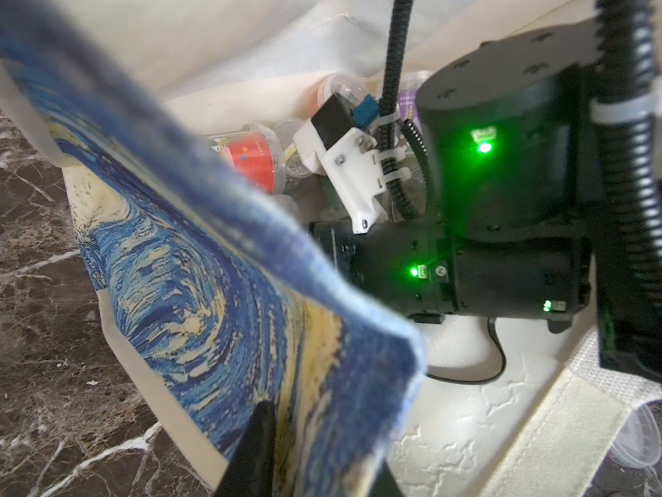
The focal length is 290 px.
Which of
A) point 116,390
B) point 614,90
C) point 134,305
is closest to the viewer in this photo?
point 614,90

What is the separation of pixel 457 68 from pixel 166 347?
0.215 meters

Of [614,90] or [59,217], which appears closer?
[614,90]

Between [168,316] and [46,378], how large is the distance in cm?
12.0

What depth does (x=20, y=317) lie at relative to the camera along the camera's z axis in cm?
21.1

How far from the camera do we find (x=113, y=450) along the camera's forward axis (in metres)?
0.201

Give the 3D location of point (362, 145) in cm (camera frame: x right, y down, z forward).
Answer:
(1.9, -6.2, 19.0)

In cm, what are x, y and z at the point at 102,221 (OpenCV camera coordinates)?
(-16.7, -1.9, 20.0)

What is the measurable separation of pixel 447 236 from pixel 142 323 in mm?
200

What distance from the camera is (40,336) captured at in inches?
8.31

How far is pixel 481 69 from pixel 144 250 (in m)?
0.204

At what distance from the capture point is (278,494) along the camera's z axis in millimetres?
72

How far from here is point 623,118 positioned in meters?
0.083

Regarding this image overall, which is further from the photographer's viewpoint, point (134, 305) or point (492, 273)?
point (134, 305)

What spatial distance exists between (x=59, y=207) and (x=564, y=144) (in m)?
0.364

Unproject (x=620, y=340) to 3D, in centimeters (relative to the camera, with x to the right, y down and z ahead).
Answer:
(10.6, 3.2, 11.8)

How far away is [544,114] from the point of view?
0.097 metres

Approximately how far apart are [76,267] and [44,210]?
63 mm

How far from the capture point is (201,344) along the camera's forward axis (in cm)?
17.1

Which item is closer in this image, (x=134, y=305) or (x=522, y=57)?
(x=522, y=57)

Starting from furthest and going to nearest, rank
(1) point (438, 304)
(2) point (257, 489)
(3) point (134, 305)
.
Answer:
(3) point (134, 305)
(1) point (438, 304)
(2) point (257, 489)

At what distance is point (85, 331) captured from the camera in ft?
0.733

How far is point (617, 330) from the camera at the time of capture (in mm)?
118
